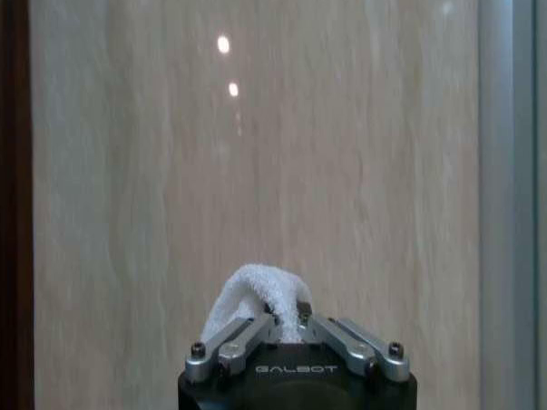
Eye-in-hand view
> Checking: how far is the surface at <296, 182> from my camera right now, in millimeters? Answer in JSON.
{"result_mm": 315}
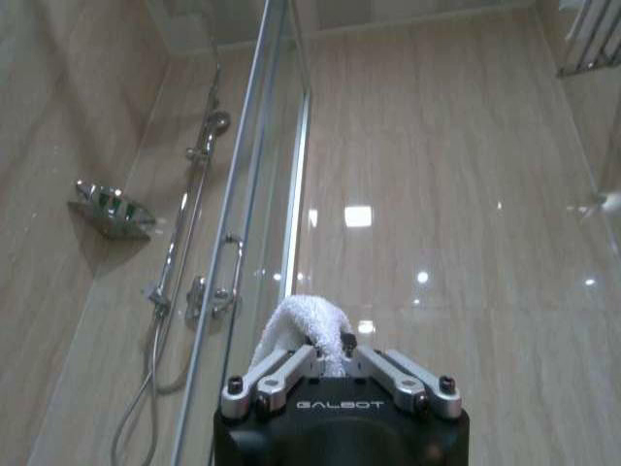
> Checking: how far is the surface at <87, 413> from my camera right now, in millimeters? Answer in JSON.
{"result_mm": 1118}
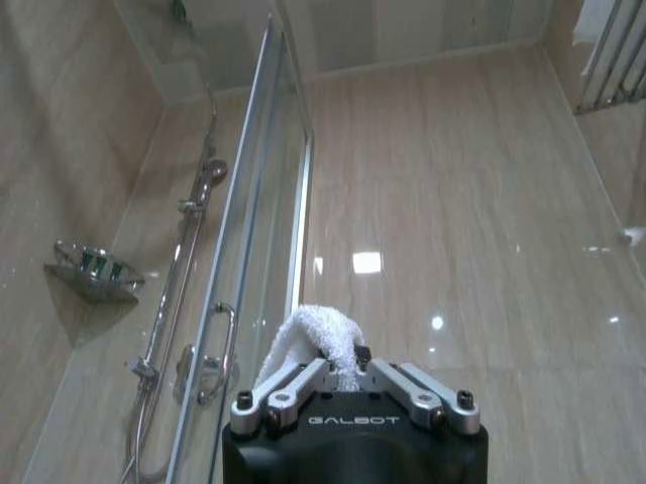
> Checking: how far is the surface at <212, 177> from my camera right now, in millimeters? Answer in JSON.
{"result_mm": 1494}
